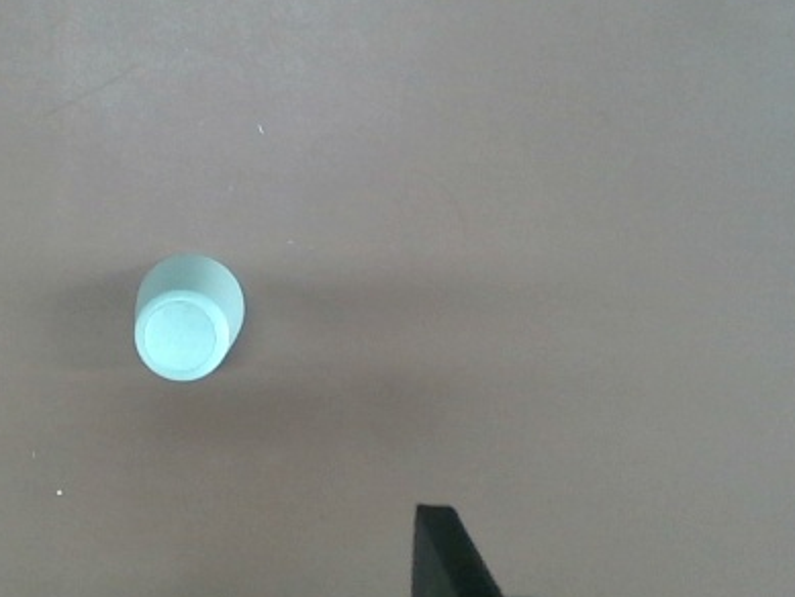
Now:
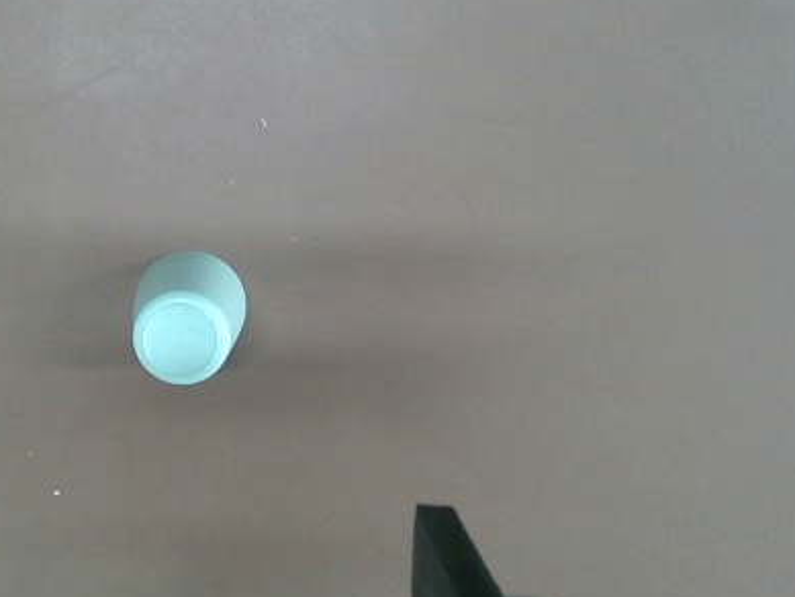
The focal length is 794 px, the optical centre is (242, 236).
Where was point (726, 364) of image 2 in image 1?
[712, 364]
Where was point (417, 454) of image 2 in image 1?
[412, 453]
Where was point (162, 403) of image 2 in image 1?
[163, 405]
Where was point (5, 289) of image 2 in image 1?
[10, 292]
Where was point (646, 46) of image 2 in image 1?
[628, 55]
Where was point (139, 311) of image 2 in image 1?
[141, 310]
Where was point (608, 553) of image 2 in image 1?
[600, 550]
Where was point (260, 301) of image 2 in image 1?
[258, 303]
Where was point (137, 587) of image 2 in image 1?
[138, 587]
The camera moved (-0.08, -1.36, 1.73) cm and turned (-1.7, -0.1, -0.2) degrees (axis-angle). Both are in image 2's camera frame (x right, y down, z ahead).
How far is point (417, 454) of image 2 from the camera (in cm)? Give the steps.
In image 1: (412, 453)
Lens distortion: small
Corrected for the turn = (412, 453) rotated by (1.7, 0.1, 0.2) degrees = (411, 429)
Disparity in y = 429 - 454 = -25 px
Pixels from centre = 429 - 236 = 193 px
Depth = (focal length * move down - pixels from centre * move ahead) / disparity = (794 * (-1.36) - 193 * 1.73) / (-25) = (-1079.84 - 333.89) / (-25) = -1413.73 / (-25) = 56.5 cm
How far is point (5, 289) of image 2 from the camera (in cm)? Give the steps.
In image 1: (10, 292)
Lens distortion: small
Corrected for the turn = (10, 292) rotated by (1.7, 0.1, 0.2) degrees = (12, 268)
Disparity in y = 268 - 289 = -21 px
Pixels from centre = 268 - 236 = 32 px
Depth = (focal length * move down - pixels from centre * move ahead) / disparity = (794 * (-1.36) - 32 * 1.73) / (-21) = (-1079.84 - 55.36) / (-21) = -1135.2 / (-21) = 54.1 cm
